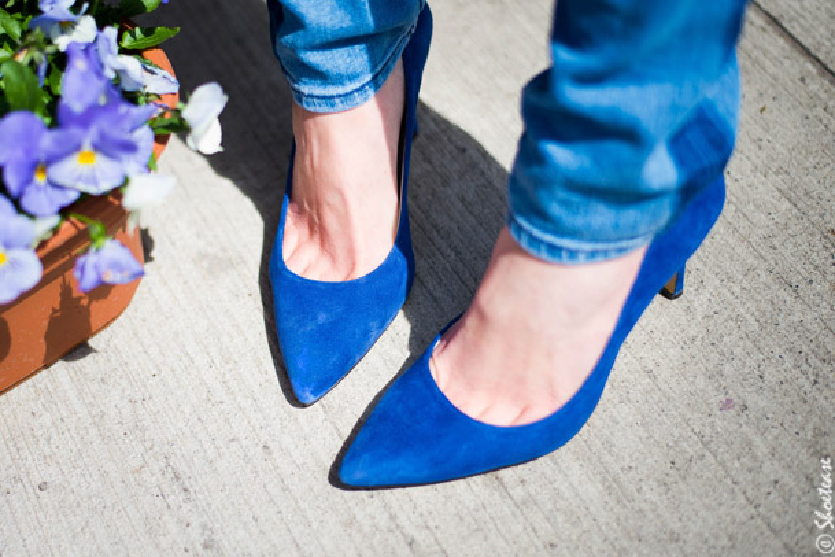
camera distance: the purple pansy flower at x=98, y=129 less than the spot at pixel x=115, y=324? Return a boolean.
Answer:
true
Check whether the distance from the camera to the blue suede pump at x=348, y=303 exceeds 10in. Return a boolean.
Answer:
true
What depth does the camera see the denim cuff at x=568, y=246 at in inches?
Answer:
19.5in
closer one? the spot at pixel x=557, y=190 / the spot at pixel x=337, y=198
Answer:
the spot at pixel x=557, y=190
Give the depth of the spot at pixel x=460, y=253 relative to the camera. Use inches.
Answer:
26.7in
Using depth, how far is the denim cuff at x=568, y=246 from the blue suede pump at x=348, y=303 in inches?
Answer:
6.3in
